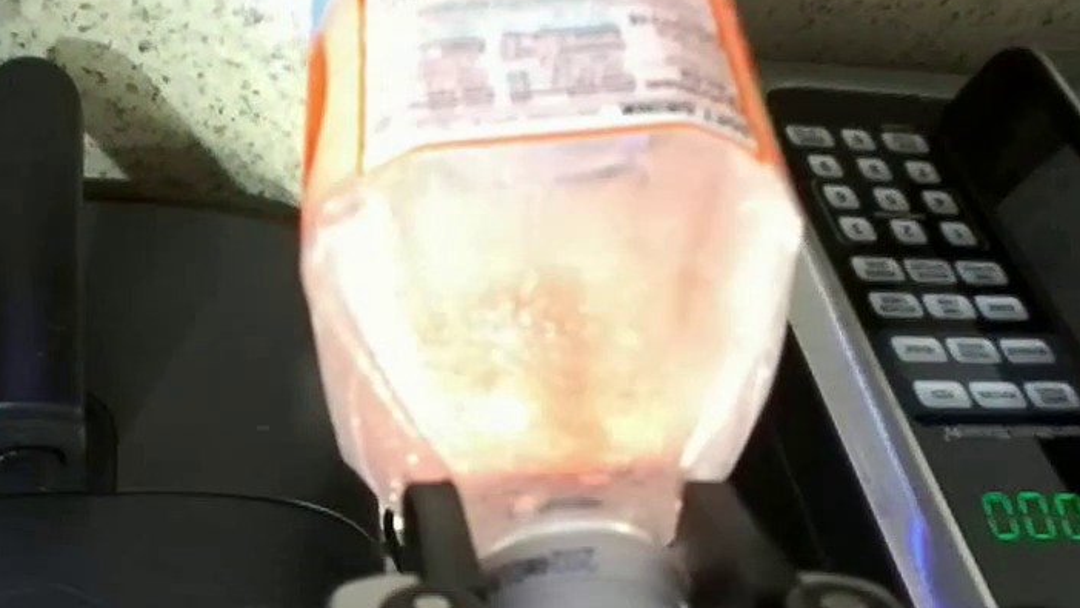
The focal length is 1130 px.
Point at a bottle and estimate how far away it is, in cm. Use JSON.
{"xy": [548, 211], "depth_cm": 16.0}
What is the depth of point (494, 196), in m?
0.16
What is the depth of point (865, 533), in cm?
31.2
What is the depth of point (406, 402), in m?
0.17
